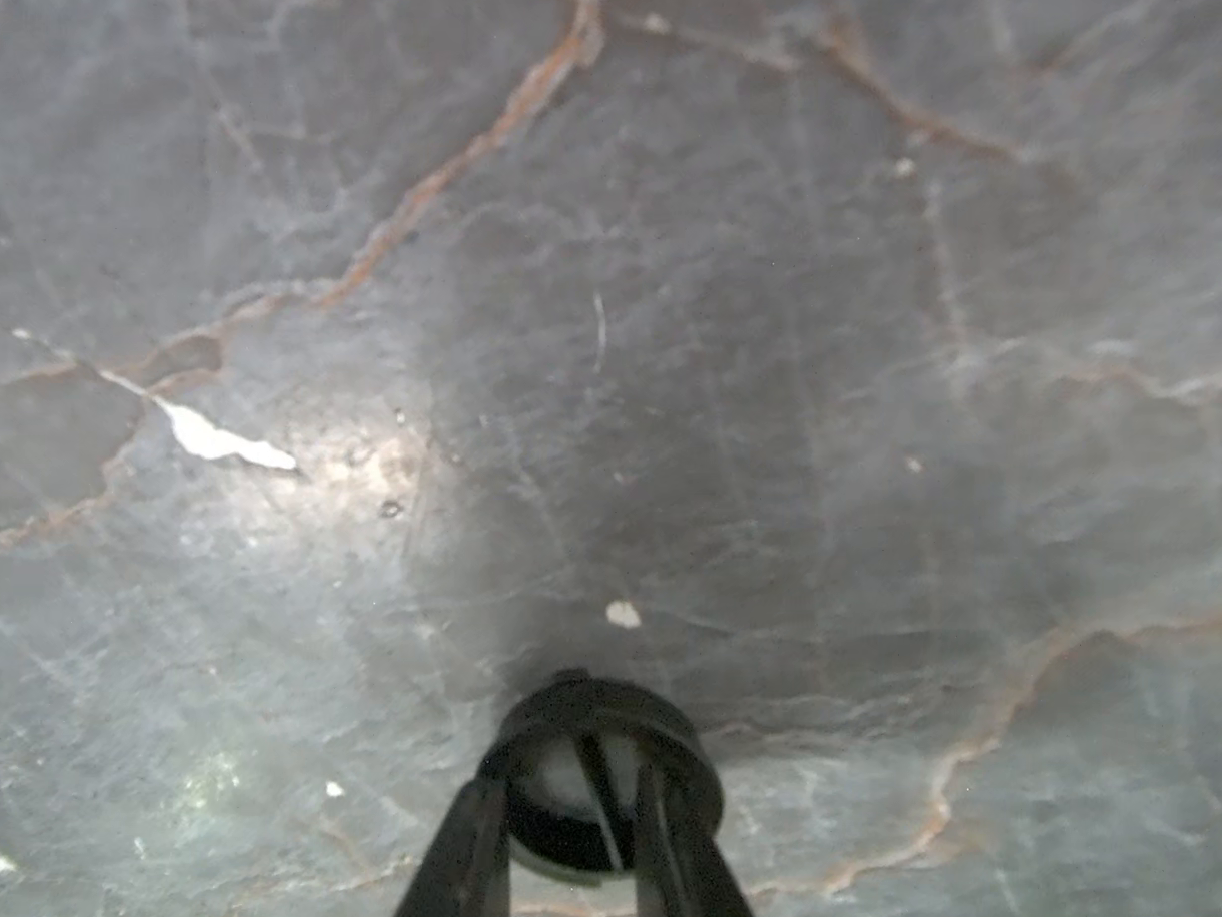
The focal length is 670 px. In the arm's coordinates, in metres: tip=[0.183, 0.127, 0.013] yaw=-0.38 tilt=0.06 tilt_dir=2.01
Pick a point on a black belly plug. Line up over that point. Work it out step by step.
Black belly plug: pixel (592, 792)
Spot straight below the gripper: (574, 785)
Offset right in the picture ≈ 0.003 m
Offset up in the picture ≈ 0.000 m
Picture right, in the arm's axes = (cos(yaw), sin(yaw)) = (cos(-0.38), sin(-0.38)) = (0.929, -0.371)
Picture up, in the arm's axes = (-sin(yaw), cos(yaw)) = (0.371, 0.929)
Move = offset right × picture right + offset up × picture up = 0.003 × (0.929, -0.371) + 0.000 × (0.371, 0.929) = (0.003, -0.001) m
New position = tip + move = (0.183, 0.127) + (0.003, -0.001) = (0.186, 0.126) m
Length of the move = √(0.003² + (-0.001)²) = 0.003 m
Already lined up (within 0.02 m)? 0.003 < 0.02, so yes
